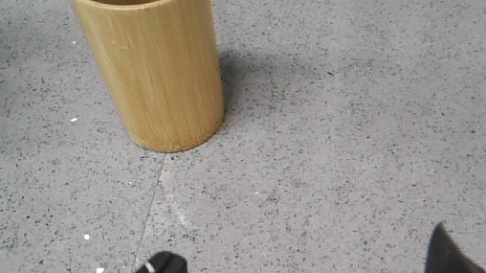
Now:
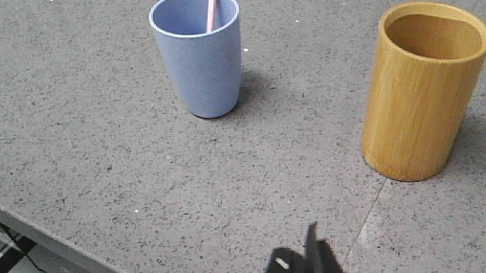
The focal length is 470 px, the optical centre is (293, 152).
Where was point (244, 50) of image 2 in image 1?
out of view
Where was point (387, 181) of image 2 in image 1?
[167, 157]
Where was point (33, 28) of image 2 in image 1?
out of view
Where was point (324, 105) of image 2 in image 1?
[73, 86]
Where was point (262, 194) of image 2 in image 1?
[10, 227]
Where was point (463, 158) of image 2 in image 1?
[246, 104]
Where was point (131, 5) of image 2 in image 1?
out of view
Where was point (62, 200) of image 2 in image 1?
out of view
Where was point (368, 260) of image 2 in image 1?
hidden
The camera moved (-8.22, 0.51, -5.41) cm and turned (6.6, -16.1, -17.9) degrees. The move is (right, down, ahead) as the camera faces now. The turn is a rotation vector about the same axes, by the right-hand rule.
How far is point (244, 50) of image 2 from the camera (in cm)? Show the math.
In image 1: out of view, so can't triangulate
Depth by eye ~ 55.9 cm
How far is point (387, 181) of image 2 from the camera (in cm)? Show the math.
In image 1: (167, 157)
Lens distortion: small
Without the rotation = (167, 157) rotated by (-6.6, 16.1, 17.9) degrees = (296, 192)
Shift in x = 296 - 387 = -91 px
Pixels from centre = 296 - 293 = 3 px
Depth = (focal length * move right - pixels from centre * move ahead) / shift = (470 * (-8.22) - 3 * (-5.41)) / (-91) = (-3863.4 - (-16.23)) / (-91) = -3847.17 / (-91) = 42.3 cm
